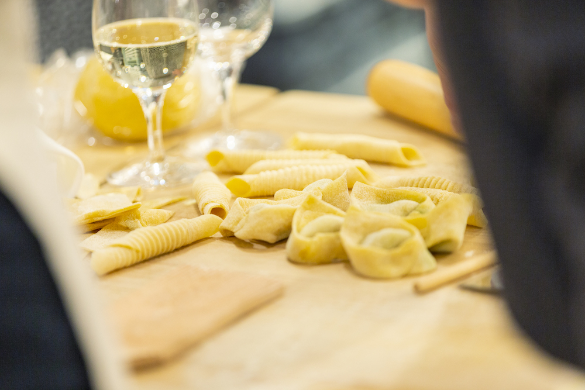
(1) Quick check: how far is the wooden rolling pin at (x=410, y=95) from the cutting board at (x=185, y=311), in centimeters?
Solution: approx. 38.0 centimeters
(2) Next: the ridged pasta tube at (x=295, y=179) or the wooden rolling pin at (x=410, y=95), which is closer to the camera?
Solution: the ridged pasta tube
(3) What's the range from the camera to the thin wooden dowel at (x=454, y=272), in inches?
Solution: approx. 20.3 inches
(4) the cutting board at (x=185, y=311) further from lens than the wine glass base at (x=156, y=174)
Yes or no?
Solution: no
